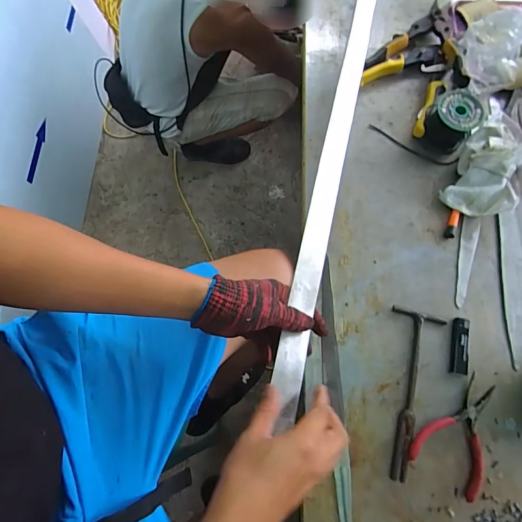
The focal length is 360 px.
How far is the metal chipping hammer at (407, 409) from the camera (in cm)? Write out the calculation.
Opposite edges: (407, 309), (404, 482)
Actual size across the view ≈ 23.4 cm
Size in the image = sqrt((407 - 404)^2 + (482 - 309)^2) = 173 px
Depth = focal length * actual size / size in the image = 360 * 23.4 / 173 = 48.7 cm
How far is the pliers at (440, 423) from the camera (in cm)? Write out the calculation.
Opposite edges: (473, 372), (411, 461)
Actual size across the view ≈ 14.4 cm
Size in the image = sqrt((473 - 411)^2 + (461 - 372)^2) = 108 px
Depth = focal length * actual size / size in the image = 360 * 14.4 / 108 = 48.0 cm
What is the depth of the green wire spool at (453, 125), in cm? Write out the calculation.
Opposite edges: (475, 96), (426, 145)
Actual size across the view ≈ 11.1 cm
Size in the image = sqrt((475 - 426)^2 + (145 - 96)^2) = 69 px
Depth = focal length * actual size / size in the image = 360 * 11.1 / 69 = 57.9 cm
